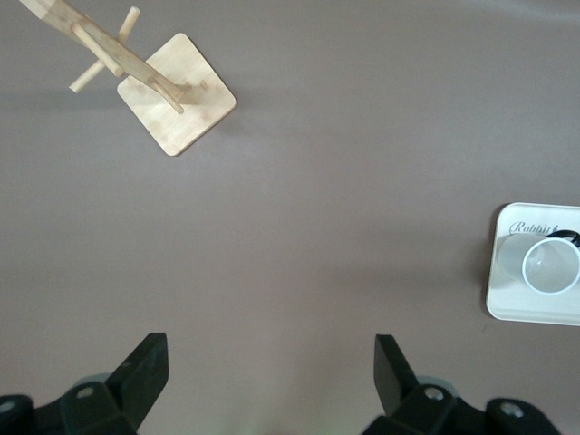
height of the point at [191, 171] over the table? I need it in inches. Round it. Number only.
0
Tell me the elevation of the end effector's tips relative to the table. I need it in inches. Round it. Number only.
20
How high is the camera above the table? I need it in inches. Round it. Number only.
26
